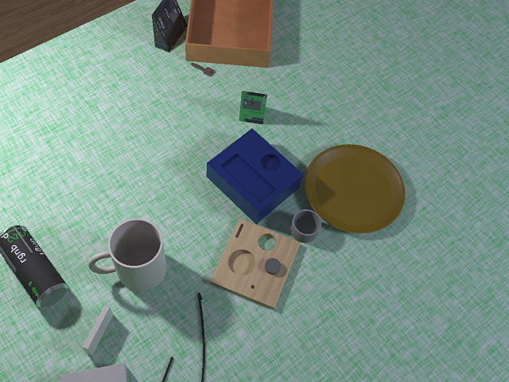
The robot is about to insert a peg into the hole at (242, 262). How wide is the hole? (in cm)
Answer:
about 4.6 cm
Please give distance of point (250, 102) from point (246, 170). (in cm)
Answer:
about 13.3 cm
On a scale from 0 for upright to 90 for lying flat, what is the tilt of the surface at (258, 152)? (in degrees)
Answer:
about 90 degrees
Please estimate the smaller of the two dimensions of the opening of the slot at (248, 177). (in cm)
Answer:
about 3.8 cm
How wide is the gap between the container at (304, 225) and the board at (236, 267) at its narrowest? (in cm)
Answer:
about 0.5 cm
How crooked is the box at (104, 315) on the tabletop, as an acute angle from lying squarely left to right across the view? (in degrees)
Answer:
about 69 degrees
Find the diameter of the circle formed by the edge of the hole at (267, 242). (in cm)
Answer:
about 3.2 cm
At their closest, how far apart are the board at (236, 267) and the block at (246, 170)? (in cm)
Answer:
about 0.5 cm
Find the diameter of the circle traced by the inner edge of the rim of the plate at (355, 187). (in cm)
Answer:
about 17.6 cm
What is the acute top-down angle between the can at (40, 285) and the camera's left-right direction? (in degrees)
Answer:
about 50 degrees
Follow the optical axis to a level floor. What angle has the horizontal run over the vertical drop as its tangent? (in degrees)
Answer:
about 29 degrees
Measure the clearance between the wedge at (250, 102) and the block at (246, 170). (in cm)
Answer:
about 4.5 cm
